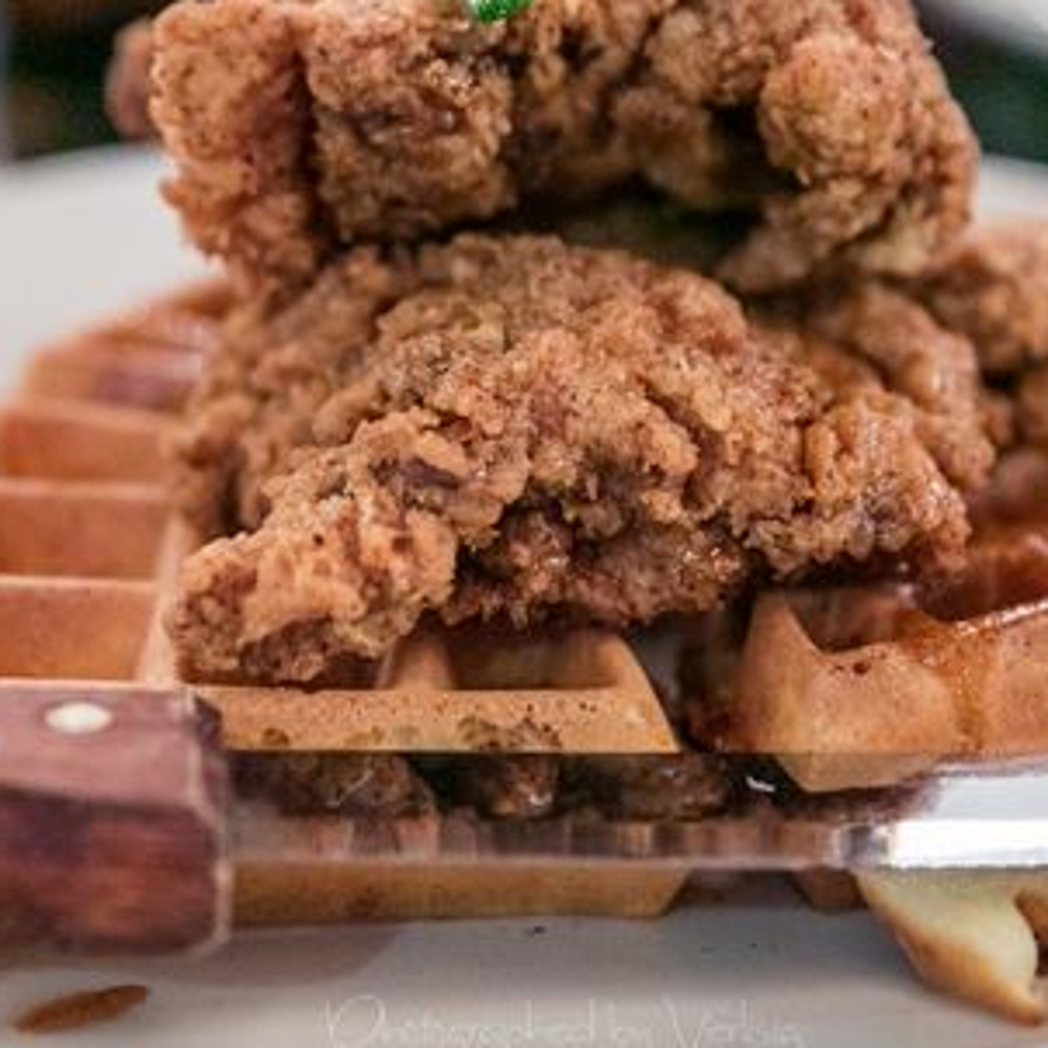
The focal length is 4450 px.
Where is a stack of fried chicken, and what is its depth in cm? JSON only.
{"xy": [602, 296], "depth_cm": 44.3}
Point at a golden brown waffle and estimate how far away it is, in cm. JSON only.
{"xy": [827, 668], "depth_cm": 43.2}
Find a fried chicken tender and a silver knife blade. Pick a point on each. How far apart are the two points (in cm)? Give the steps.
Fried chicken tender: pixel (563, 102), depth ≈ 44.7 cm
Silver knife blade: pixel (938, 817), depth ≈ 41.2 cm
Difference across the image ≈ 7.7 cm
Depth difference = 44.7 - 41.2 = 3.5 cm
Straight-line distance = sqrt(difference across the image^2 + depth difference^2) = sqrt(7.7^2 + 3.5^2) = 8.5 cm
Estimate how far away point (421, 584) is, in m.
0.42
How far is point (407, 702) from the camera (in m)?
0.42
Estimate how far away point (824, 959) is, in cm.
42.0
